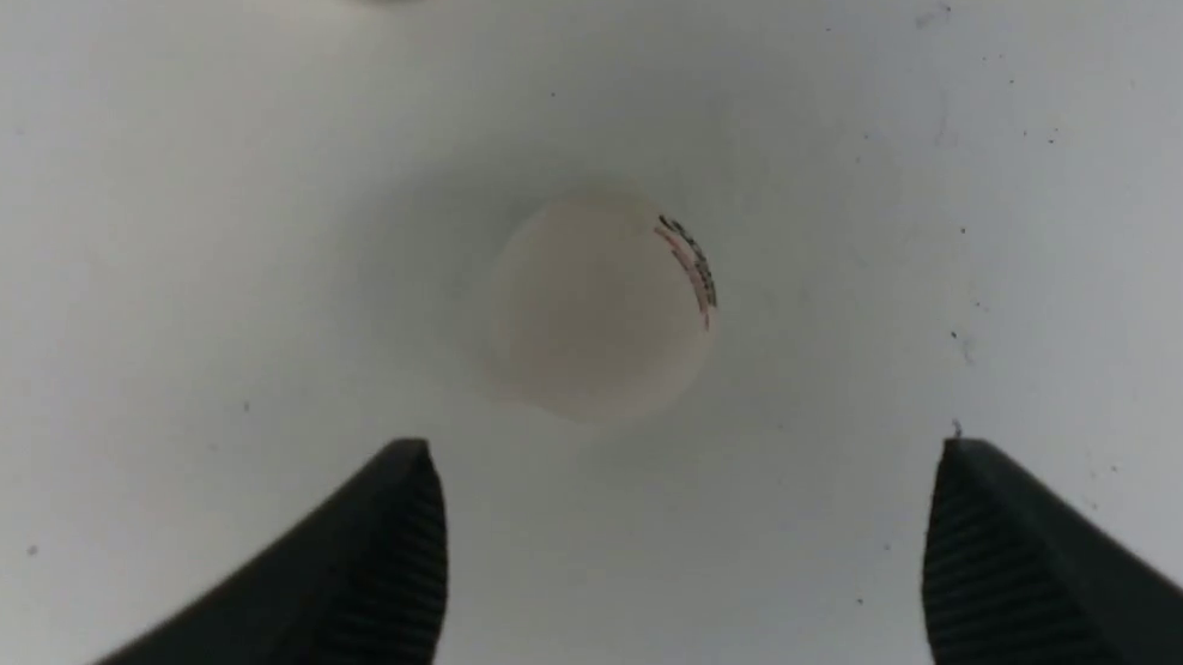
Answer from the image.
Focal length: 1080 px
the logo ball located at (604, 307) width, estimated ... 0.047 metres
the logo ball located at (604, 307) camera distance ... 0.213 metres
